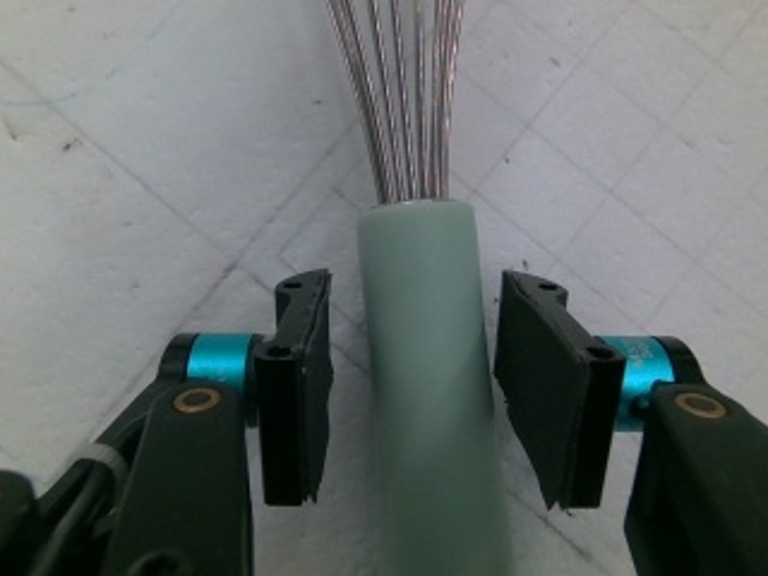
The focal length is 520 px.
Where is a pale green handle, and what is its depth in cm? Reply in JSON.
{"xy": [445, 507], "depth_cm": 7.7}
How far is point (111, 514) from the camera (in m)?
0.060
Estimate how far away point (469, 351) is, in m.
0.080
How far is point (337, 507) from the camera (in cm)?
11.1
